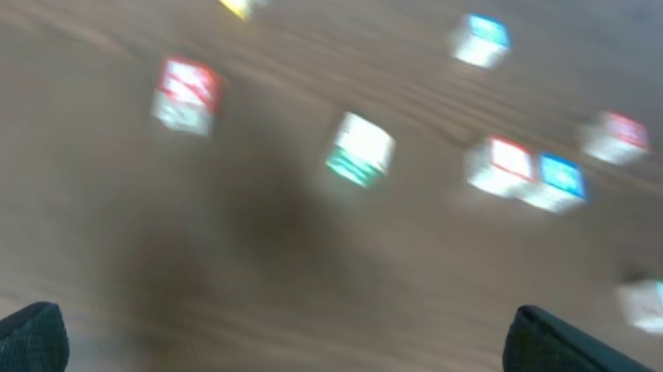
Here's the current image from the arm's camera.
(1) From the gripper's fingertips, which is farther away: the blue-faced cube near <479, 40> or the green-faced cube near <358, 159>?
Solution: blue-faced cube
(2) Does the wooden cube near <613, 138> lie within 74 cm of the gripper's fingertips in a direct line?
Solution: yes
